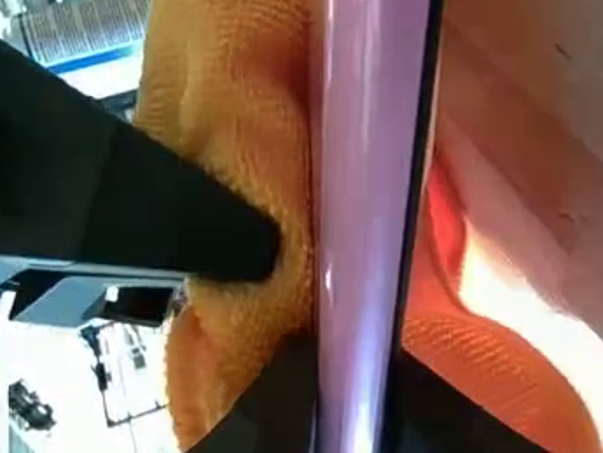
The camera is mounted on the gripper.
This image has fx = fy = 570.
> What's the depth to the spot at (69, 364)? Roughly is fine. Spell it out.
Three thousand six hundred seventy-nine millimetres.
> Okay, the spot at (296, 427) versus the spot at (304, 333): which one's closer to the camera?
The spot at (296, 427).
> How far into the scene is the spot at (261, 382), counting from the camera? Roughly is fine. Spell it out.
Seventy-nine millimetres.
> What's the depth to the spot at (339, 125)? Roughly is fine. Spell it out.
Sixty-four millimetres.
